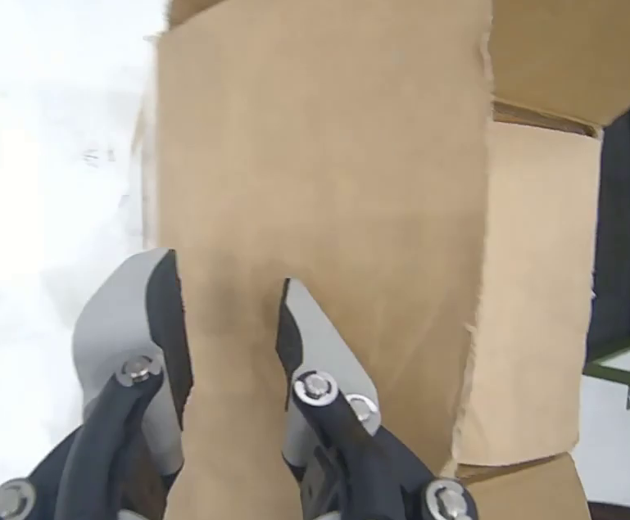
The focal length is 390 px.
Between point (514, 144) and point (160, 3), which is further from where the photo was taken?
point (160, 3)

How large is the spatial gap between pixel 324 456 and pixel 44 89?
0.32 metres

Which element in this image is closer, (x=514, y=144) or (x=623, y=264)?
(x=514, y=144)

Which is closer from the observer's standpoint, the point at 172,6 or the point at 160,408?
the point at 160,408

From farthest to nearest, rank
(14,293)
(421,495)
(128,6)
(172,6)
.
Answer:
(128,6) → (14,293) → (172,6) → (421,495)

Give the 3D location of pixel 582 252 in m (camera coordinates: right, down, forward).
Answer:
(0.183, -0.004, 0.304)

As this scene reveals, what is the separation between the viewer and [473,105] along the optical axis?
14.1 cm

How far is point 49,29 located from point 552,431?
46.5cm

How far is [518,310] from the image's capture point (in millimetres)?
271

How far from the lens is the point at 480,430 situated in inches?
10.12

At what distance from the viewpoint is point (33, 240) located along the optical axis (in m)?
0.26

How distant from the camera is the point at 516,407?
272 mm

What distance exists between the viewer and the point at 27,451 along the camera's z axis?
25.3cm

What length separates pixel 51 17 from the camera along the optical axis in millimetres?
263

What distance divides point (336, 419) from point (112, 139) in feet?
0.95

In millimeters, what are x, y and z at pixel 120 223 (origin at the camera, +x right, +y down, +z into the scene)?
(-153, -31, 291)

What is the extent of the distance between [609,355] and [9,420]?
1126mm

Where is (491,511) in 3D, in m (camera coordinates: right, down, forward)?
(0.109, 0.154, 0.247)

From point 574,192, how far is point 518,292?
0.09 m

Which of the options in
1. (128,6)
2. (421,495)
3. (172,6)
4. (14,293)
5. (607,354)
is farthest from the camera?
(607,354)

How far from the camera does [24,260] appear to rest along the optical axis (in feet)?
0.83

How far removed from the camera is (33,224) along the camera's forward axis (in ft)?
0.84

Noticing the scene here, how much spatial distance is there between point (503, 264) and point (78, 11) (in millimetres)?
350
